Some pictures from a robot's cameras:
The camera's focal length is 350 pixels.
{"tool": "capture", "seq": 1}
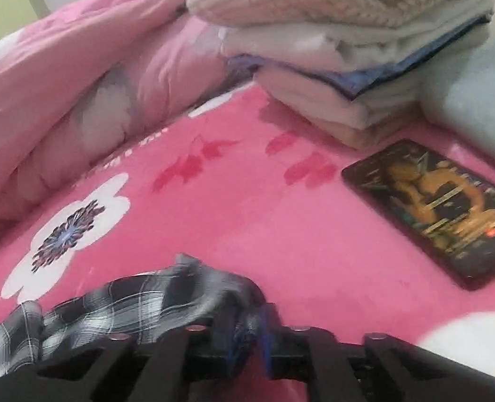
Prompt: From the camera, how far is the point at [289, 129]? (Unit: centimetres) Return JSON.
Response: {"estimate_cm": 43.5}

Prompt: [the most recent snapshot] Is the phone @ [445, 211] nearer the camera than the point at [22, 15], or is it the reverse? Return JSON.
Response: {"estimate": "phone @ [445, 211]"}

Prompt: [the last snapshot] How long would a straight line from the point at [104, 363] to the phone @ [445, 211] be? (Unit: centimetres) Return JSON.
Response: {"estimate_cm": 20.6}

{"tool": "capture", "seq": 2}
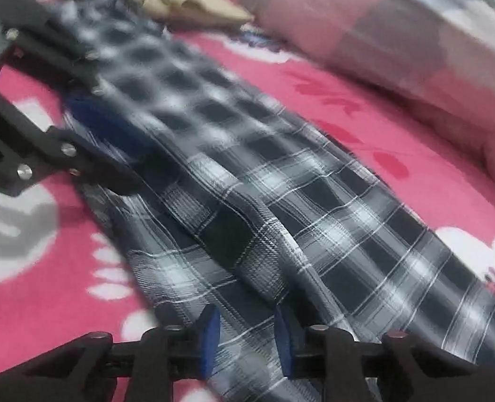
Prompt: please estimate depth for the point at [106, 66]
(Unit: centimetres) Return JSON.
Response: {"estimate_cm": 31.4}

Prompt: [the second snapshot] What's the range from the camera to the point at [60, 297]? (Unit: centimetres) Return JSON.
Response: {"estimate_cm": 14.9}

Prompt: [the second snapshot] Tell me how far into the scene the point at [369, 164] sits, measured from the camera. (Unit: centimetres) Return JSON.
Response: {"estimate_cm": 36.2}

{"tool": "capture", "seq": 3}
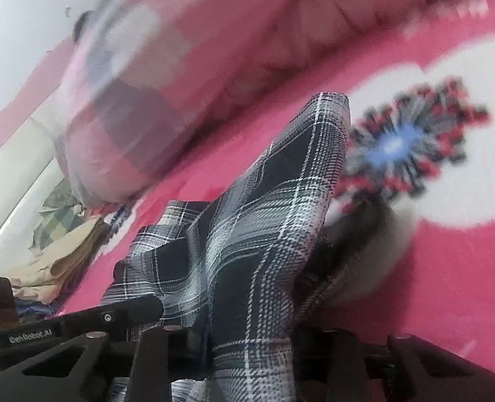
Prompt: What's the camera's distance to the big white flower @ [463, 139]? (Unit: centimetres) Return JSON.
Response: {"estimate_cm": 19.2}

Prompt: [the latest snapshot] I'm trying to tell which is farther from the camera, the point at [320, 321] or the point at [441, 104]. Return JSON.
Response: {"estimate": "point at [441, 104]"}

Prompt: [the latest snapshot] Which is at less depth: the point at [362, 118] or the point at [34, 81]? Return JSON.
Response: {"estimate": "point at [362, 118]"}

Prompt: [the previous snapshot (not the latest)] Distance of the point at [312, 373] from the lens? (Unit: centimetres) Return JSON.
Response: {"estimate_cm": 8.5}

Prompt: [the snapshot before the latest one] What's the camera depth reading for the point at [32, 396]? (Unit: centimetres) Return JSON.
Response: {"estimate_cm": 5.0}

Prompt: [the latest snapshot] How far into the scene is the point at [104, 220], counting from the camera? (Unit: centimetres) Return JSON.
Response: {"estimate_cm": 70.9}

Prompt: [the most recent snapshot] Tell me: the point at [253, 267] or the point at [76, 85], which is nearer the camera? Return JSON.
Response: {"estimate": "point at [253, 267]"}

